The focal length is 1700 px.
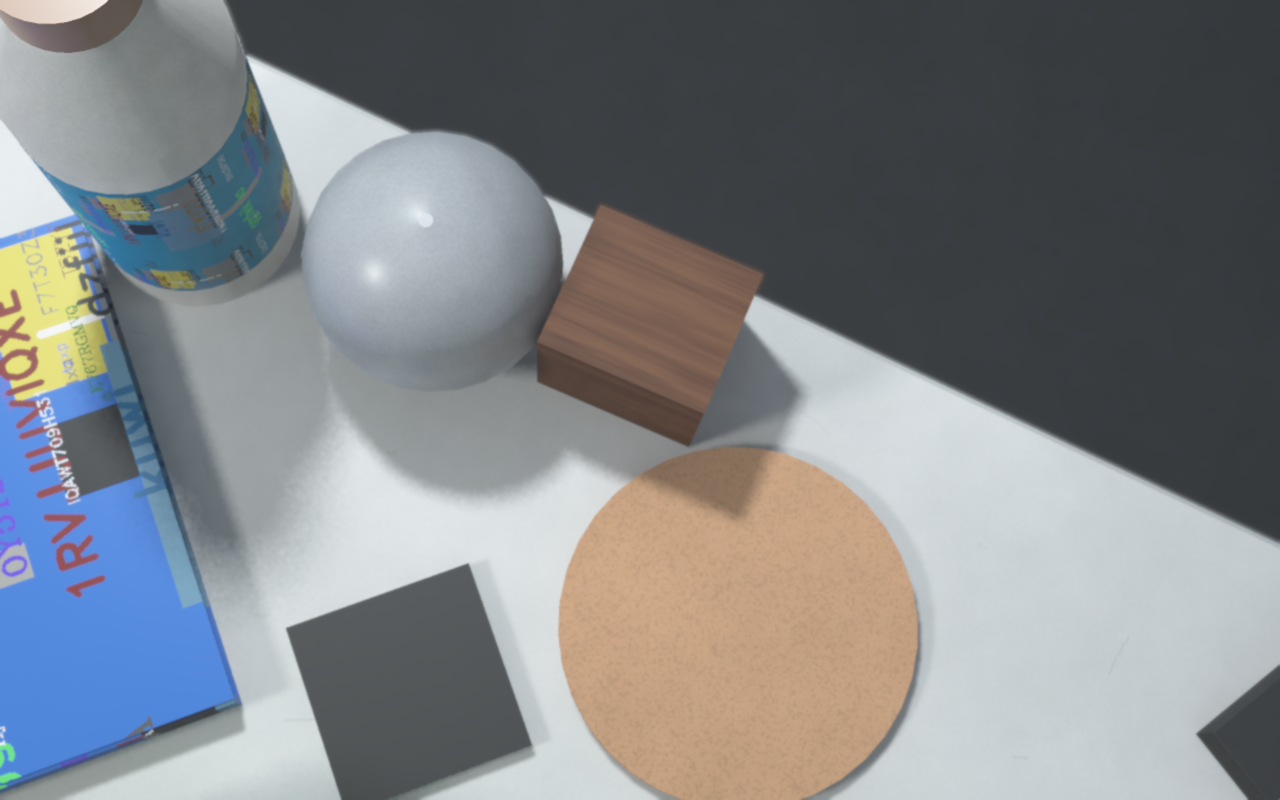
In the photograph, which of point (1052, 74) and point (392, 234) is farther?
point (1052, 74)

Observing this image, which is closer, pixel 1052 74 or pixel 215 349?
pixel 215 349

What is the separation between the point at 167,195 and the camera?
15.09 inches

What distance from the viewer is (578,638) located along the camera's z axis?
1.463 ft

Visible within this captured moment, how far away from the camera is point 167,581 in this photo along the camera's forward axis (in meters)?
0.44

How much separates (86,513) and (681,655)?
0.521 ft

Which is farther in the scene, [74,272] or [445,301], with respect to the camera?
[74,272]

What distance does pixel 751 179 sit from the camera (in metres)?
1.24

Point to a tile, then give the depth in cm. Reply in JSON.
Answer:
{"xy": [408, 687], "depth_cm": 44.0}

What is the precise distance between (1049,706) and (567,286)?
17.1 cm

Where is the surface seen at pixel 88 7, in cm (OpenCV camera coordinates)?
(-10.5, -7.5, 32.2)

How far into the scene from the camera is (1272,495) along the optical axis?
3.959 ft

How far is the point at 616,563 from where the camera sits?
45.1 cm

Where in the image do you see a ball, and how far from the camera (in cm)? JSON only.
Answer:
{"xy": [432, 261], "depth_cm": 40.3}

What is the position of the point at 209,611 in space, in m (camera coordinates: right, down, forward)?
(-0.113, 0.055, 0.445)

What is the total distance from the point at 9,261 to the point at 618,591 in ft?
0.61

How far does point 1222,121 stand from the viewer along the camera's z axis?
1.27 metres

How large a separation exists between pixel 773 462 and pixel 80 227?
7.76 inches

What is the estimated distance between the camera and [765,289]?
1218 mm
